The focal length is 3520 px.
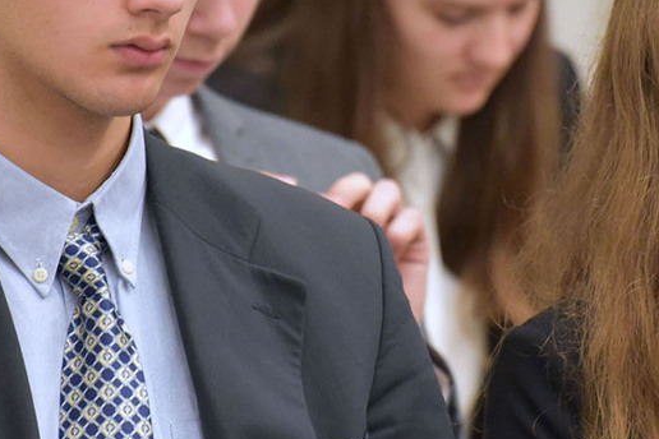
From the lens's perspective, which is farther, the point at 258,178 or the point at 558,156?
the point at 558,156

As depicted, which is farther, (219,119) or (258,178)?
(219,119)

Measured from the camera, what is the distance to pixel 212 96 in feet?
18.2

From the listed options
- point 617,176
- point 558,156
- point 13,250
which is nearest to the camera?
point 13,250

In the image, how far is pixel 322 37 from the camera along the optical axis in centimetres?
626

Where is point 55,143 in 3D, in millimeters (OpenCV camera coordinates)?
(-272, -76, 3510)

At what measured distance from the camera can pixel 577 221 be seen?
14.4 feet

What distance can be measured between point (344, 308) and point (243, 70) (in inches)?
102

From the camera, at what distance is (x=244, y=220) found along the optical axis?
382 centimetres

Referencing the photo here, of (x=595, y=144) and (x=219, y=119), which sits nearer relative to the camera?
(x=595, y=144)

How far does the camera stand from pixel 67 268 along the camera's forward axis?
3547 millimetres

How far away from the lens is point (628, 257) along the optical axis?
13.7 feet

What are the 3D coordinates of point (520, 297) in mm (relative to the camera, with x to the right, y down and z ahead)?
(263, 108, 4853)

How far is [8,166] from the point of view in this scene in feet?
11.4

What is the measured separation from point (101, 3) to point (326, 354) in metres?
0.54

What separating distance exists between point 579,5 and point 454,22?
96.4 inches

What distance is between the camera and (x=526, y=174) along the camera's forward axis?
253 inches

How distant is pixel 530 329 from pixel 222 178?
0.52m

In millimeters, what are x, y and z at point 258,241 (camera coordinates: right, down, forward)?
(-77, 24, 3816)

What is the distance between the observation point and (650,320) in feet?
13.4

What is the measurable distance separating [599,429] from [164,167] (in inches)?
24.5

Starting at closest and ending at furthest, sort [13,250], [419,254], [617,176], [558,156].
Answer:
1. [13,250]
2. [617,176]
3. [419,254]
4. [558,156]

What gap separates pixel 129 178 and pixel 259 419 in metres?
0.31
